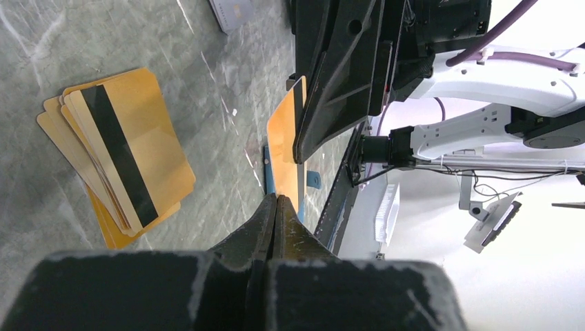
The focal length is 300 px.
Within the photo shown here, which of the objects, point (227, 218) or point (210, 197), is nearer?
point (210, 197)

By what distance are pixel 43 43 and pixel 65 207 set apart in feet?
0.269

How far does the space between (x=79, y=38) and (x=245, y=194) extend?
0.607ft

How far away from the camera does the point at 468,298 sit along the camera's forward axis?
183.9 centimetres

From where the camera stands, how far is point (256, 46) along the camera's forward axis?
1.016 feet

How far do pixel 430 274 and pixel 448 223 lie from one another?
161.3 centimetres

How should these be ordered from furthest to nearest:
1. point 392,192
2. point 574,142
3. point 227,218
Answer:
point 392,192 → point 574,142 → point 227,218

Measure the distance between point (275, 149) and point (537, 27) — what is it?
31.56 inches

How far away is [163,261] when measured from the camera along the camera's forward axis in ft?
0.109

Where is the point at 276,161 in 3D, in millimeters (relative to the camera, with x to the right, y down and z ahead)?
(-8, -3, 151)

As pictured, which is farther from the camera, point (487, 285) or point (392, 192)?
point (487, 285)

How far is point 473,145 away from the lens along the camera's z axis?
48.9cm

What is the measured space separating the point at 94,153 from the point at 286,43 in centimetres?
27.5

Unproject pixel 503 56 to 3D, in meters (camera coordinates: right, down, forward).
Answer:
(0.227, -0.118, 0.314)

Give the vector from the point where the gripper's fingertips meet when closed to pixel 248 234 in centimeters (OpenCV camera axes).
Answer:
(-0.7, 0.3, -5.7)

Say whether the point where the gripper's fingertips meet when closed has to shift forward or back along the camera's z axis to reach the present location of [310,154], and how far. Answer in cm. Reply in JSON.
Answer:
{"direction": "forward", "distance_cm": 2.4}

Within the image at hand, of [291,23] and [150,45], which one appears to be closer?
[150,45]

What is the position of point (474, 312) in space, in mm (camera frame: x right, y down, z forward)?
(1197, 950, 1924)

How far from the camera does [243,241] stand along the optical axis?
87 millimetres

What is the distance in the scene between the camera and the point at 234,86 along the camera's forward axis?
0.279m

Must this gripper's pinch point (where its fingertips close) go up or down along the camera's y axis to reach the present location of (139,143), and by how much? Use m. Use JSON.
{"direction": "up", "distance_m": 0.032}

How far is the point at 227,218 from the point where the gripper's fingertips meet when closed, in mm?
141

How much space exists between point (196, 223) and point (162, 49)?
0.133 metres

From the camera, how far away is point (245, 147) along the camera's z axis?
298 mm

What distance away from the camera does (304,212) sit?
0.437 m

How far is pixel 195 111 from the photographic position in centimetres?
23.5

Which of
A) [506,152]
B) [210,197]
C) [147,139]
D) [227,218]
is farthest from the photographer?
[506,152]
